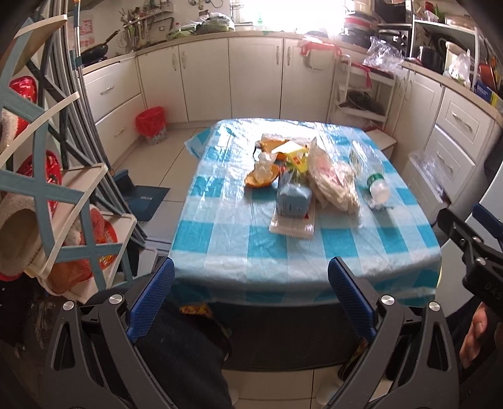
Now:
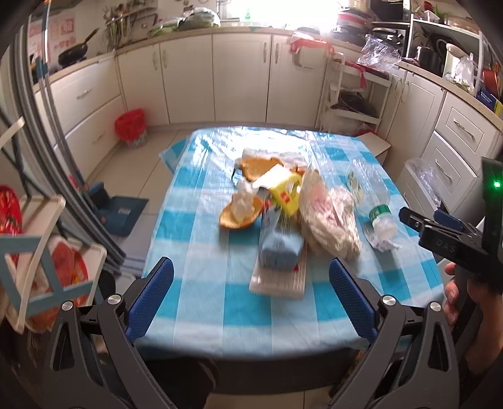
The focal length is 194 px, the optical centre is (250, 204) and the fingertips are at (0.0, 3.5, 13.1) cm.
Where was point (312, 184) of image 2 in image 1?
[318, 155]
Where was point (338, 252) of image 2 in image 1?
[339, 204]
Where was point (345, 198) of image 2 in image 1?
[346, 169]
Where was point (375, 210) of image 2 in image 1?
[371, 177]
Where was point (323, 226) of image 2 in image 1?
[327, 183]
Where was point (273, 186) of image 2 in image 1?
[286, 152]
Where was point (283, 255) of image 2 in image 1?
[296, 198]
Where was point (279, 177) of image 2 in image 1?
[292, 148]
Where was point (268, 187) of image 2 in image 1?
[283, 152]
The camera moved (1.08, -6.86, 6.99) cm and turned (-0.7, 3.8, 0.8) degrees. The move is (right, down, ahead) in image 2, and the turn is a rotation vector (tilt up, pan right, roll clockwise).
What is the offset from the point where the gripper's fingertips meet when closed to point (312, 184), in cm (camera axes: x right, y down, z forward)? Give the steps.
In image 1: (318, 155)
Lens distortion: too large to triangulate
Depth: about 27.2 cm
Right of the camera: about 9.2 cm
Down from the camera: about -2.9 cm
From the fingertips = (right, down, depth) - fingertips = (9.2, -2.9, 27.2) - (0.0, 3.5, 13.1) = (9.2, -6.4, 14.1) cm
Between the fingers? no
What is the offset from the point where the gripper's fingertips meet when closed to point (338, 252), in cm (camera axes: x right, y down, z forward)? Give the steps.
In image 1: (339, 204)
Lens distortion: too large to triangulate
Depth: about 23.1 cm
Right of the camera: about 11.6 cm
Down from the camera: about 6.3 cm
From the fingertips = (right, down, depth) - fingertips = (11.6, 6.3, 23.1) - (0.0, 3.5, 13.1) = (11.6, 2.8, 10.0) cm
Between the fingers? no
